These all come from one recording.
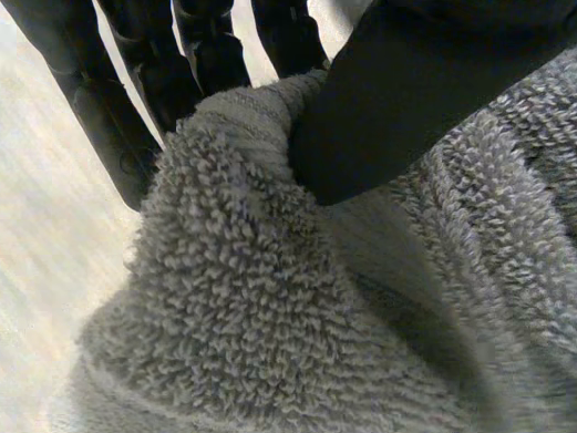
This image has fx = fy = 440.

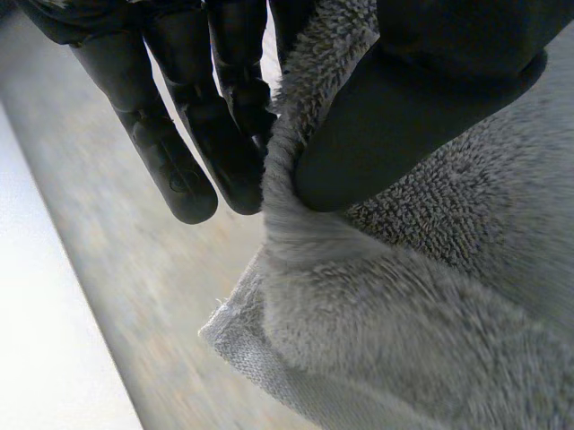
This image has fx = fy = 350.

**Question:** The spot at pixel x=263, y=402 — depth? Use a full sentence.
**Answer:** As far as I can tell, the spot at pixel x=263, y=402 is 0.502 meters from the camera.

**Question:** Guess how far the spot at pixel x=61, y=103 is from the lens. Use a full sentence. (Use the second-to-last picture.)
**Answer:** The spot at pixel x=61, y=103 is at a depth of 0.469 meters.

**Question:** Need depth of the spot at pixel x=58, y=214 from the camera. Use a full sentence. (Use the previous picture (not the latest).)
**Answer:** The depth of the spot at pixel x=58, y=214 is 0.467 meters.

